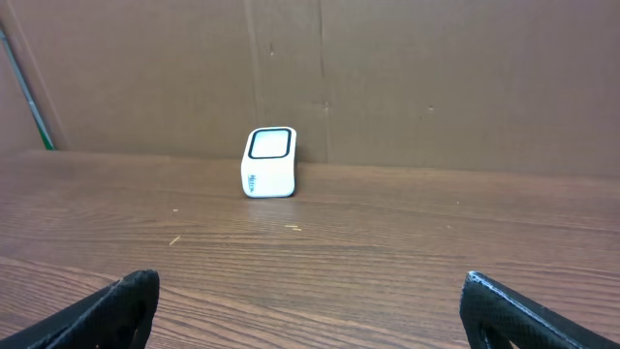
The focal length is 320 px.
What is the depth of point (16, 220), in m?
0.533
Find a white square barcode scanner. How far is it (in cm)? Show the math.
Location: (267, 164)
Opposite edges: (242, 162), (294, 162)
Size in pixels = 294 − 242 = 52 px
Actual size ≈ 8.8 cm
Depth = focal length × actual size / size in pixels = 320 × 8.8 / 52 = 54.2 cm
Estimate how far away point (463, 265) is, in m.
0.363
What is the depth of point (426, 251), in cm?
38.9
